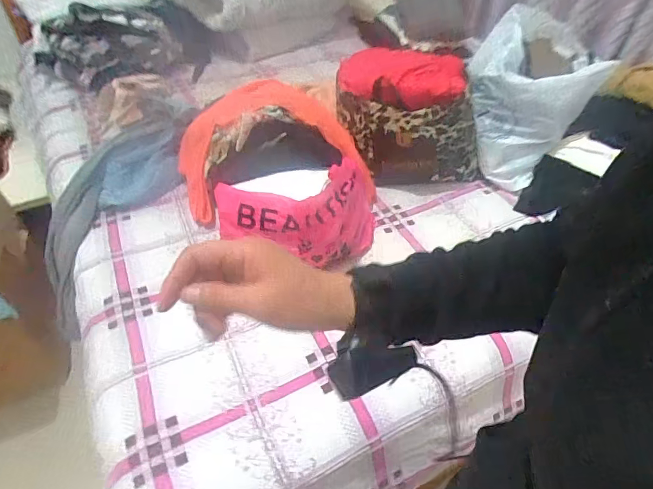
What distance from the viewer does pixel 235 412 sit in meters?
0.69

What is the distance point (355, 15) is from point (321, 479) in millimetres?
2225

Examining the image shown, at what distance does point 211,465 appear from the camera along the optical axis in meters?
0.64

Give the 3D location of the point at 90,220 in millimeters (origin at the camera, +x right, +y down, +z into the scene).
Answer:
(-544, -55, 980)

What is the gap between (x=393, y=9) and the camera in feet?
8.02

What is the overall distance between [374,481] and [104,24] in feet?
4.54

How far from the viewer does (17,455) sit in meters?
1.27

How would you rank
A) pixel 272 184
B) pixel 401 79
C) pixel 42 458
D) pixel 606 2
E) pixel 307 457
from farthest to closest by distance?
pixel 606 2 → pixel 42 458 → pixel 401 79 → pixel 272 184 → pixel 307 457

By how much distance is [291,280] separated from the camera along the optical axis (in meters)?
0.29

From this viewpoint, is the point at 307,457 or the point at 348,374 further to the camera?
the point at 307,457

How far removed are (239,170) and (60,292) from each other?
1.642 feet

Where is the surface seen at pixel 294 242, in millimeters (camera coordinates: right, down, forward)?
(-61, -4, 822)

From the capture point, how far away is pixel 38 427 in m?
1.31

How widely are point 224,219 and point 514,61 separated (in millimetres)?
814

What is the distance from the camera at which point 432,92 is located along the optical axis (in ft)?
3.49

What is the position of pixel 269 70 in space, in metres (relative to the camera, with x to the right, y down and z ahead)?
(-0.228, -0.703, 1.716)

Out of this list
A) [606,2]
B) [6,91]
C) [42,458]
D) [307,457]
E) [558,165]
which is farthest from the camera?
[606,2]

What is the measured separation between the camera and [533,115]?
3.622ft

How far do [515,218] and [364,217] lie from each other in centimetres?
43.2

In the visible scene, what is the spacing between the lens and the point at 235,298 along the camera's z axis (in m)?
0.29

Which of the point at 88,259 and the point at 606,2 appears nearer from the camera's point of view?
the point at 88,259

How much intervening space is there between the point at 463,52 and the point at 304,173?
5.121ft

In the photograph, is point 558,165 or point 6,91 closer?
point 558,165
